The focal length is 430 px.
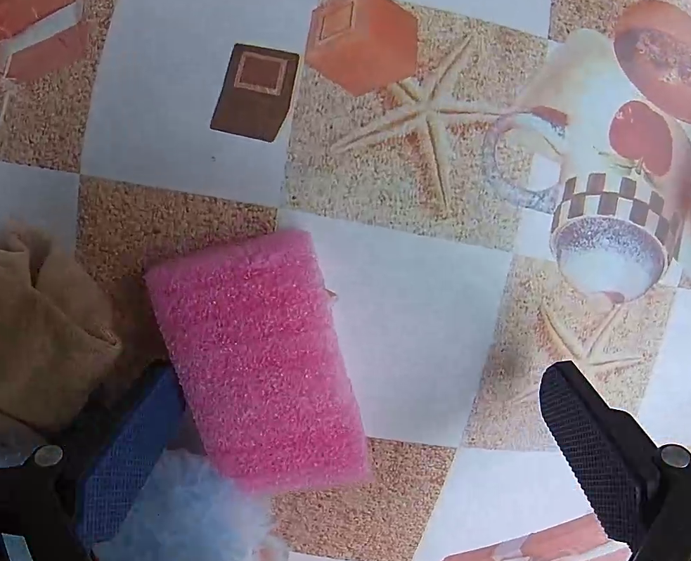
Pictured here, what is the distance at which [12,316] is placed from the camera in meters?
0.100

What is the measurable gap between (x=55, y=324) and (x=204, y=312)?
0.047 metres

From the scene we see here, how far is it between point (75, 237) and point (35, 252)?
0.052 ft

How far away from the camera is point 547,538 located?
0.464 ft

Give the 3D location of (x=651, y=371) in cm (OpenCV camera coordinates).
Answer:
(10.6, 3.5, 12.2)

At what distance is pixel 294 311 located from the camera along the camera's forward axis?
0.100 metres

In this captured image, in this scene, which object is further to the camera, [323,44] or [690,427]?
[690,427]

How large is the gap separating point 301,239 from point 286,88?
0.042 m

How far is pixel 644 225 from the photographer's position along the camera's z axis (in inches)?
4.36

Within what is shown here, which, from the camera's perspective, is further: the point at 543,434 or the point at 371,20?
the point at 543,434

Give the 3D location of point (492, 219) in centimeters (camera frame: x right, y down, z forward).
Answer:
(4.0, -1.6, 11.3)

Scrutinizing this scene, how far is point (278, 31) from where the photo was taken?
10.3 centimetres

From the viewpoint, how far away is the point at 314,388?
0.104 m

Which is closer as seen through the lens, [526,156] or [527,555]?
[526,156]

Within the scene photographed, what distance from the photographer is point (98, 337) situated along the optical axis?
0.107m

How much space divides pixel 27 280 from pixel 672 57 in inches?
8.47

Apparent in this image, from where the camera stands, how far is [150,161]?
4.43 inches

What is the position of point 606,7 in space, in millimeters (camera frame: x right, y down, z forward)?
(80, -82, 95)

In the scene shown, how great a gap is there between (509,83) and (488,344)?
7.5cm

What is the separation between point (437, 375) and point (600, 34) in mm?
115

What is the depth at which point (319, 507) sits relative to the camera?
0.138 metres
